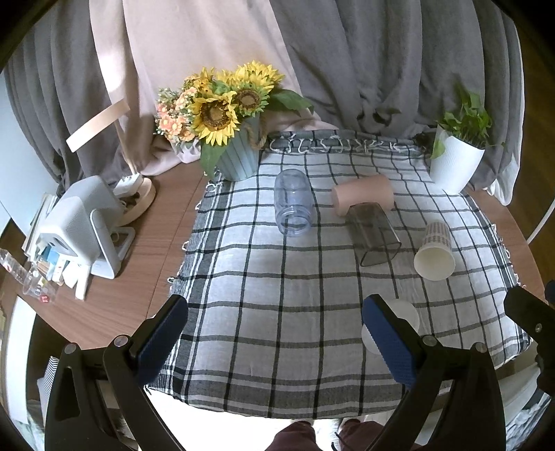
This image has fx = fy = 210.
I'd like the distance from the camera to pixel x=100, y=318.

About 305 millimetres.

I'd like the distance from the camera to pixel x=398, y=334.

About 69 millimetres.

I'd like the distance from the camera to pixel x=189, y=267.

About 364 millimetres.

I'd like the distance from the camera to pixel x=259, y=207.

About 442 millimetres.

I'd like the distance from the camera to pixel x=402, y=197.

About 418 millimetres.

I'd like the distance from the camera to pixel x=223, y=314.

About 304 millimetres.

